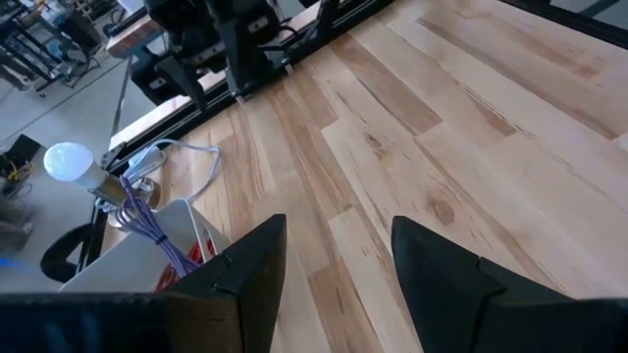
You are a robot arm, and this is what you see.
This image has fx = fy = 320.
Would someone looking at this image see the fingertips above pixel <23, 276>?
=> Yes.
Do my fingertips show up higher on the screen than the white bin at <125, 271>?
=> Yes.
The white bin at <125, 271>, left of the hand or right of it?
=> Left.
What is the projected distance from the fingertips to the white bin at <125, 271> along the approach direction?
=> 22cm ahead.
